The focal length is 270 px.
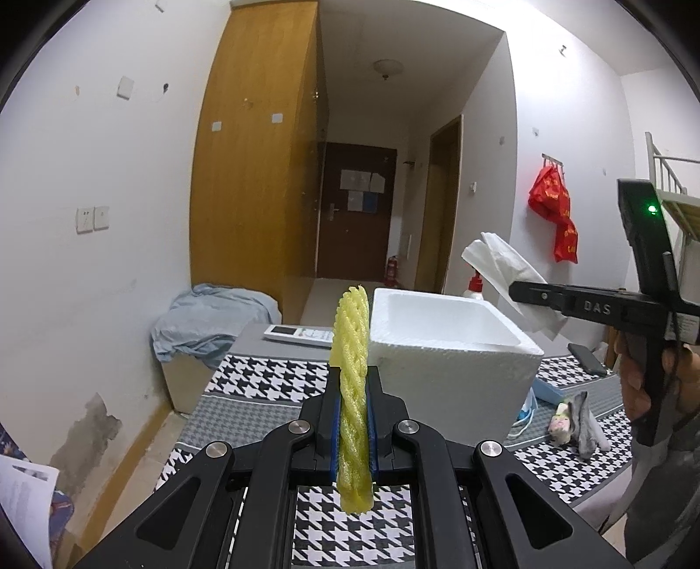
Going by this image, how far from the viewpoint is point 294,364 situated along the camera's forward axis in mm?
465

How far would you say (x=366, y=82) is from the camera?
2.22 metres

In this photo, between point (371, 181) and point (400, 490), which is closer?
point (400, 490)

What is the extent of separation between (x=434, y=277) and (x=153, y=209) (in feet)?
8.91

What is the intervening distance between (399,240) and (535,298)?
389.4 cm

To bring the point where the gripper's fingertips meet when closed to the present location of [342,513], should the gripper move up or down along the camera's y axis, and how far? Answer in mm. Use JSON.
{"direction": "down", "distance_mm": 169}

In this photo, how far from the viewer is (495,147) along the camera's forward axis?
1.38 m

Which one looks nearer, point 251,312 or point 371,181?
point 251,312

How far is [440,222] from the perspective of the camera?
107.76 inches

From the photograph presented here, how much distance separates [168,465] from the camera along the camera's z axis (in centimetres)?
21.2

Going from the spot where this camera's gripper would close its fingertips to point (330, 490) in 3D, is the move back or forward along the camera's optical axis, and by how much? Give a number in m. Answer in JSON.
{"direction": "forward", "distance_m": 0.102}

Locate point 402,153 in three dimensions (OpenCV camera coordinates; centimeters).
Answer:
(74.5, -222.6, 348.6)

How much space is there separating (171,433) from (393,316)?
1272mm

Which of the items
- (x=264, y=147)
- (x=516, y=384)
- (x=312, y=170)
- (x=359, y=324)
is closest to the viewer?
(x=359, y=324)

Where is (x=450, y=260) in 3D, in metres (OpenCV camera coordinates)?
(0.837, -0.380, 2.173)

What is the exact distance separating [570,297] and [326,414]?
17.0cm

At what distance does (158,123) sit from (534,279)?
4.698 ft

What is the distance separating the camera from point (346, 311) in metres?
0.13

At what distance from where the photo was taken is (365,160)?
3.51 metres

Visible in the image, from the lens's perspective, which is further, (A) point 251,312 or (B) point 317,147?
(B) point 317,147

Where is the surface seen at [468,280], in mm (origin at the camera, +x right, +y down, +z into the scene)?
(853, -180, 1849)

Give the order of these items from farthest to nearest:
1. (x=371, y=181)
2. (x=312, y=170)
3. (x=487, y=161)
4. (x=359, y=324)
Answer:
(x=371, y=181), (x=312, y=170), (x=487, y=161), (x=359, y=324)

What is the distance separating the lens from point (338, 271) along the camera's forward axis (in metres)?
4.04

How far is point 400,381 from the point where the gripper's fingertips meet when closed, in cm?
11.0

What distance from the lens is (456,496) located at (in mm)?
45

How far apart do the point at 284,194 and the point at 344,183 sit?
260.6 cm

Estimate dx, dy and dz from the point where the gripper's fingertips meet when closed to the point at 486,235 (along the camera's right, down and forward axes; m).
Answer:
(0.132, -0.103, 0.104)
